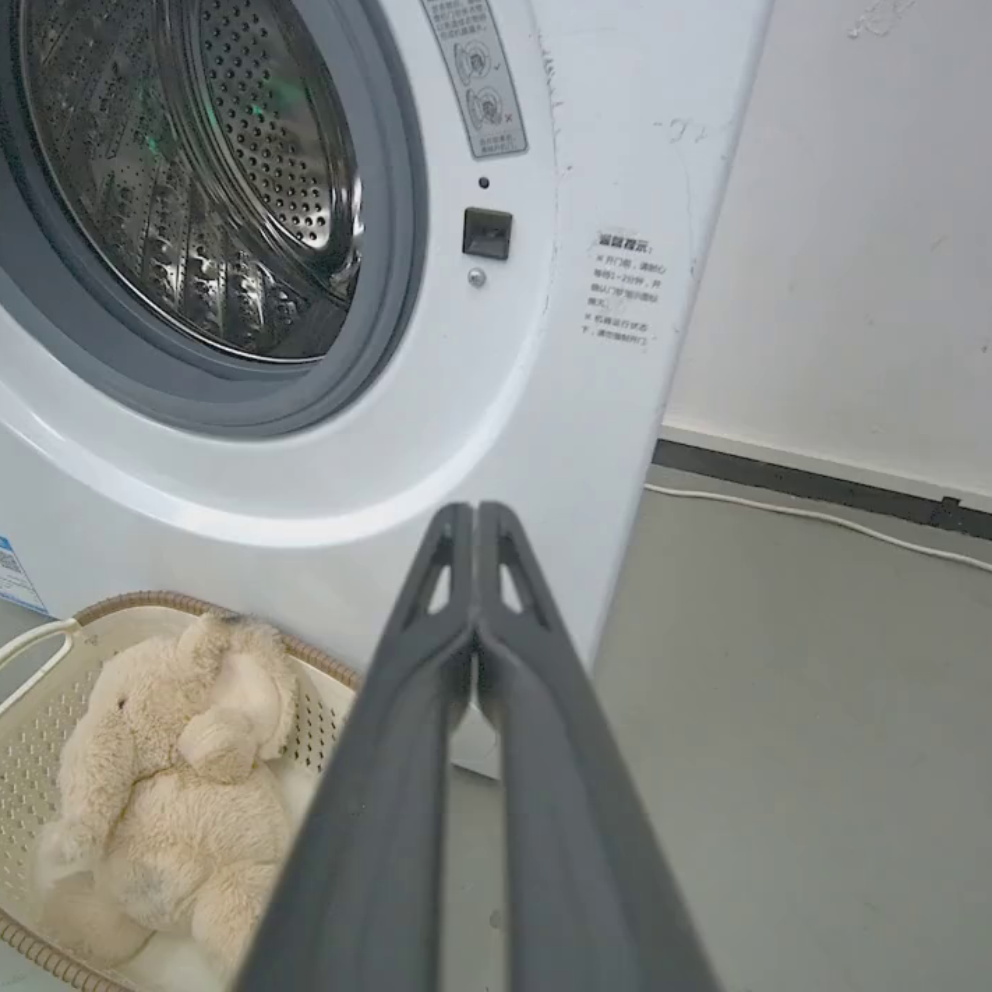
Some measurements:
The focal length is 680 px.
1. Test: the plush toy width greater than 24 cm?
No
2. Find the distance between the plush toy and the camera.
45.4 cm
